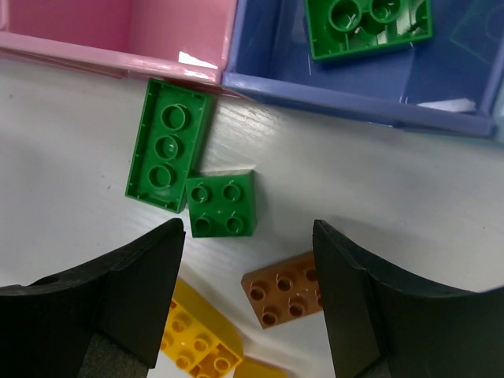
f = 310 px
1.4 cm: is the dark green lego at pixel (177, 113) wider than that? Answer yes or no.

Yes.

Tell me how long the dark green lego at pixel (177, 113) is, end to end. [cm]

At full length, the dark green lego at pixel (177, 113) measures close to 6 cm.

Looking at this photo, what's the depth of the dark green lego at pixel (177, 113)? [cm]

Relative to the camera, the dark green lego at pixel (177, 113) sits at a depth of 16 cm.

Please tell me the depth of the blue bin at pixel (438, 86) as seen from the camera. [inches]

Seen from the camera, the blue bin at pixel (438, 86) lies at a depth of 4 in.

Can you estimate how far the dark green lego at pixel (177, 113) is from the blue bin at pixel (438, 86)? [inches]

The Euclidean distance from the blue bin at pixel (438, 86) to the dark green lego at pixel (177, 113) measures 5 in.

